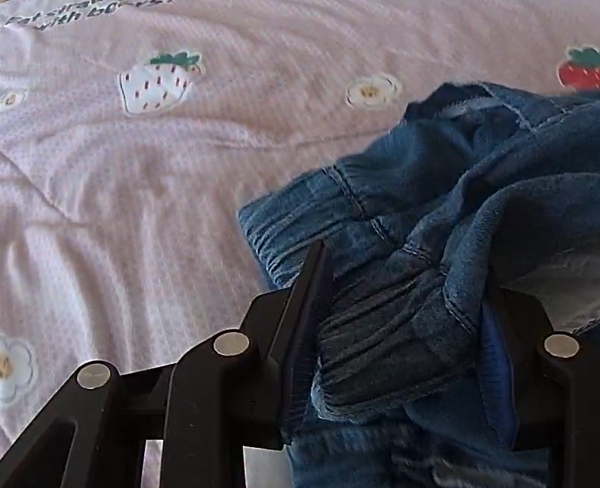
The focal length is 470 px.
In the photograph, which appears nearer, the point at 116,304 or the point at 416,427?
the point at 416,427

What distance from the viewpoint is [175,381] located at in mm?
77

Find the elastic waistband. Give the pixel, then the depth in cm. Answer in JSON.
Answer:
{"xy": [387, 330], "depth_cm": 10.1}

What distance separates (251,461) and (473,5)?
33.6 centimetres

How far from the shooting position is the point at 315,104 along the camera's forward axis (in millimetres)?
269

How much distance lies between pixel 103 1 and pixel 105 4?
10mm

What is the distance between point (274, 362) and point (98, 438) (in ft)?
0.114

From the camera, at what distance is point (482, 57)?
0.272 metres

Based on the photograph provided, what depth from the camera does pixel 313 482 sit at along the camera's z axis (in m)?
0.142

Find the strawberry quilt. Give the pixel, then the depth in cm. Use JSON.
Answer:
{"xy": [244, 28], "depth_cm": 32.8}

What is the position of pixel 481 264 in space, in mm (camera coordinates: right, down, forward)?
(38, 5, 92)

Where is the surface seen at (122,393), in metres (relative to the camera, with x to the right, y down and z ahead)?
(-0.033, 0.029, 0.079)

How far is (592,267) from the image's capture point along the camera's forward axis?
4.34 inches

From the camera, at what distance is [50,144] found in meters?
0.279

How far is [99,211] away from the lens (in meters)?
0.238

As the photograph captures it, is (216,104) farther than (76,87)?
No

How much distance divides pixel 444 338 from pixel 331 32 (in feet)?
0.907

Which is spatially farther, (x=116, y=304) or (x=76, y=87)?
(x=76, y=87)

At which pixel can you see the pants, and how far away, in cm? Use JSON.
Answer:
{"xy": [583, 194], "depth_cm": 9.9}

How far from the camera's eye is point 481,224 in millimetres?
95
